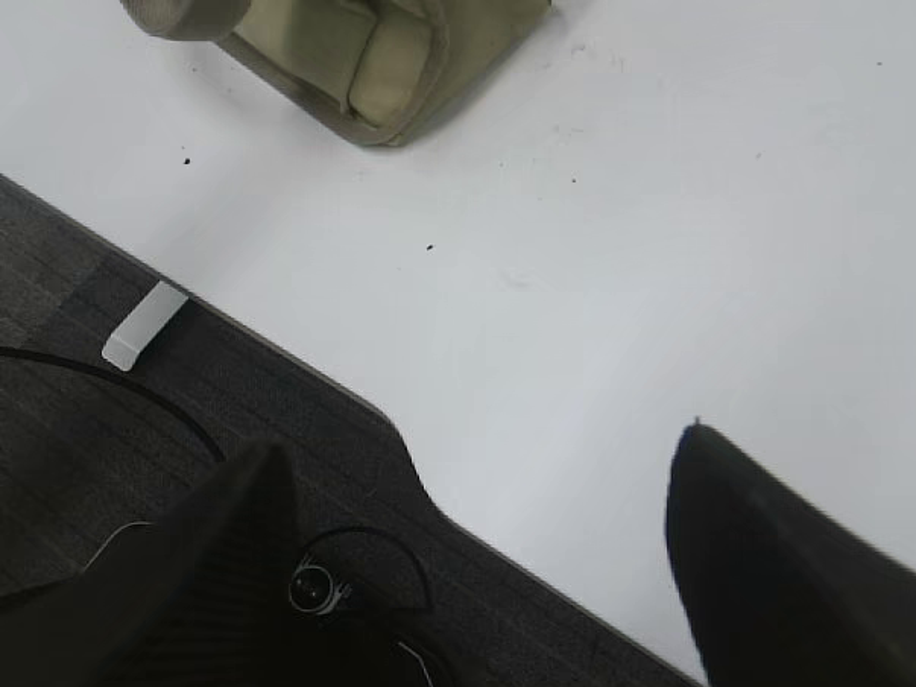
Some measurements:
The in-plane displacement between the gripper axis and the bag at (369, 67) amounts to 52 millimetres to the left and 40 millimetres up.
